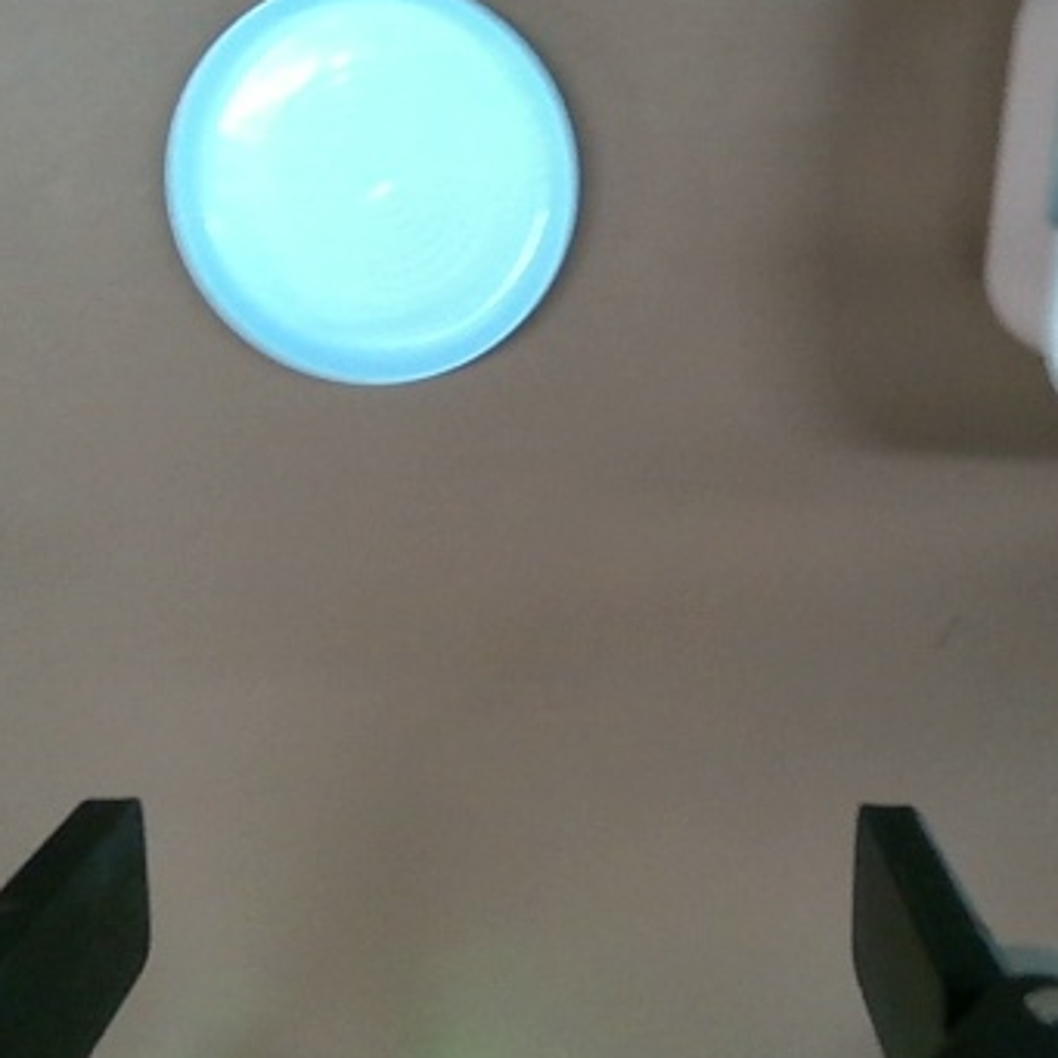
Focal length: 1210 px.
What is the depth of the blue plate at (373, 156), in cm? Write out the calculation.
Actual span ≈ 18.6 cm
Opposite edges: (169, 178), (575, 178)
Apparent span = 575 − 169 = 406 px
Depth = focal length × actual span / apparent span = 1210 × 18.6 / 406 = 55.4 cm
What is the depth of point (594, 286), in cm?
58.4
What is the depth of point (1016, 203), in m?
0.530
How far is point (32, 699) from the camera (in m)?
0.622
